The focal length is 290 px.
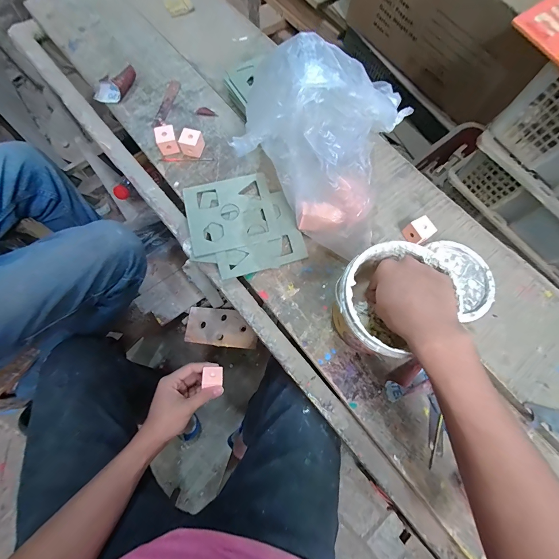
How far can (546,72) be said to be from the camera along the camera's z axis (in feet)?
1.508

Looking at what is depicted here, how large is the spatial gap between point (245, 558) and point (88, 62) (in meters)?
0.866

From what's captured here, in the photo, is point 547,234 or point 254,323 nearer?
point 254,323

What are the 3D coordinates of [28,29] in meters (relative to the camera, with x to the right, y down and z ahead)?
(-0.531, -0.530, 0.617)

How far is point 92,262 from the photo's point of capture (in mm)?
448

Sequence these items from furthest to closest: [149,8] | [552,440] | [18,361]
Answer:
[149,8], [18,361], [552,440]

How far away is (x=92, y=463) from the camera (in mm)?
414

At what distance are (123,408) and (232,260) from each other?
28.7 centimetres

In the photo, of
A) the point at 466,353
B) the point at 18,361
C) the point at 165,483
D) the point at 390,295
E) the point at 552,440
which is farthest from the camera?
the point at 165,483

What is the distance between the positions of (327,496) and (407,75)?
3.927 ft

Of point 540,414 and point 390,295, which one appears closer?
point 390,295

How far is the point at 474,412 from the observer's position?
237mm

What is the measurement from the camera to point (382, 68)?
102.4cm

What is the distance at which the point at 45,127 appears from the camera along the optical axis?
1268mm

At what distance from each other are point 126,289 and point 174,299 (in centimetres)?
27.0

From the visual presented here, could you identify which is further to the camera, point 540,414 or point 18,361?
point 18,361

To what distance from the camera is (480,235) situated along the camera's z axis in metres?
0.482

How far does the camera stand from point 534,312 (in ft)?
1.458

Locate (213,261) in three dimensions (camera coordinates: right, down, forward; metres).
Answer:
(-0.102, -0.028, 0.448)

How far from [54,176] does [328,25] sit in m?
1.279

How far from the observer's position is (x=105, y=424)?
1.424 feet

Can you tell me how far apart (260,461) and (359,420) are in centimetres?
16.0

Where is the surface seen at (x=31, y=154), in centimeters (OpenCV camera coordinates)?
(-52.6, -26.5, 61.8)
